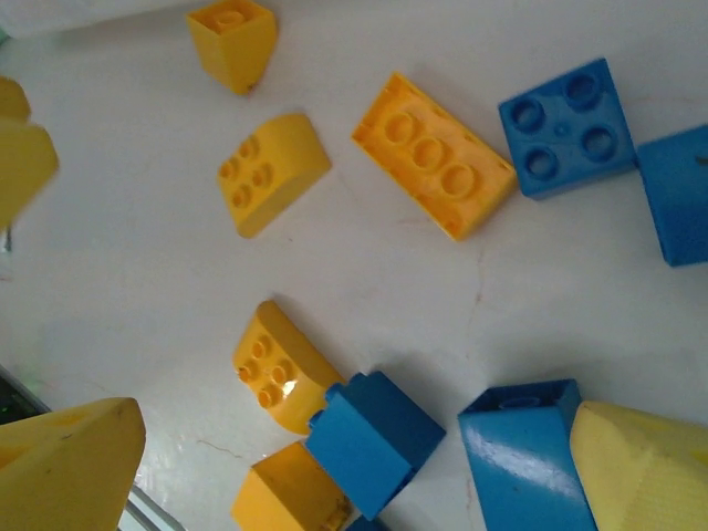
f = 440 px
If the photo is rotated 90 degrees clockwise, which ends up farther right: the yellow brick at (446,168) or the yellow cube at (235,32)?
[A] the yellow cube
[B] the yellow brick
[A]
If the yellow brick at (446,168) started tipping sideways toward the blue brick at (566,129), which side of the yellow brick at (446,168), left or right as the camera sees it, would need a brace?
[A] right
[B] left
[A]
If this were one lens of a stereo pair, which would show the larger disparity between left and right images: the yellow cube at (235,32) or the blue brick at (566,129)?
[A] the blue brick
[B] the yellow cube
[A]
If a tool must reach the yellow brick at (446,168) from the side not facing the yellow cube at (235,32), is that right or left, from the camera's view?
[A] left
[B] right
[B]
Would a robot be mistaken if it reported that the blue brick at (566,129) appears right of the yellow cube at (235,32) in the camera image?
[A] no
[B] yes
[A]
